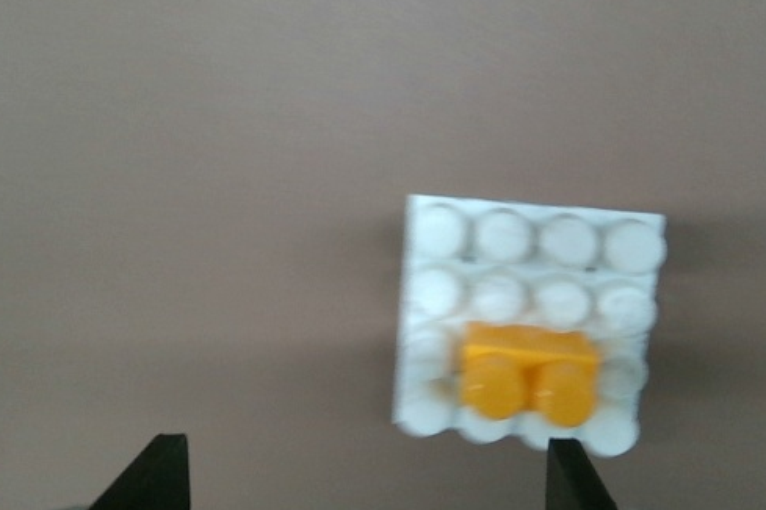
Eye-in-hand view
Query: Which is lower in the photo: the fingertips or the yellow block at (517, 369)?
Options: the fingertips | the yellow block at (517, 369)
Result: the fingertips
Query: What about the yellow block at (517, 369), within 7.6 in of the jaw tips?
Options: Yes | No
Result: Yes
